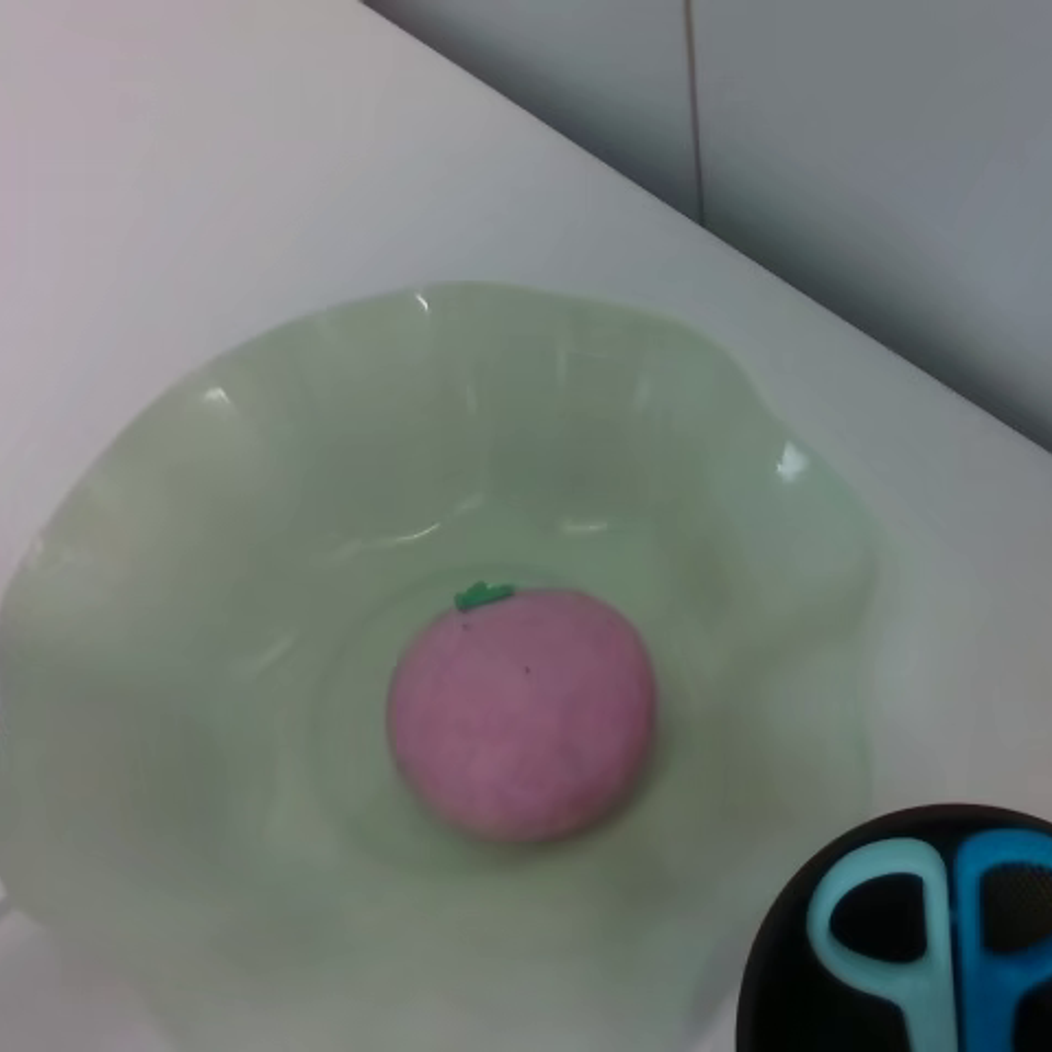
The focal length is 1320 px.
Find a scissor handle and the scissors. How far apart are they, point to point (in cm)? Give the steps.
Scissor handle: at (919, 987), depth ≈ 23.4 cm
Scissors: at (996, 980), depth ≈ 23.4 cm
Gap across the image ≈ 1.3 cm
Depth gap = 23.4 - 23.4 = 0.0 cm
Distance = sqrt(gap across the image^2 + depth gap^2) = sqrt(1.3^2 + 0.0^2) = 1.3 cm
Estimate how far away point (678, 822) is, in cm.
35.0
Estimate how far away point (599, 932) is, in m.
0.338
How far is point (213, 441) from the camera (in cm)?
36.5
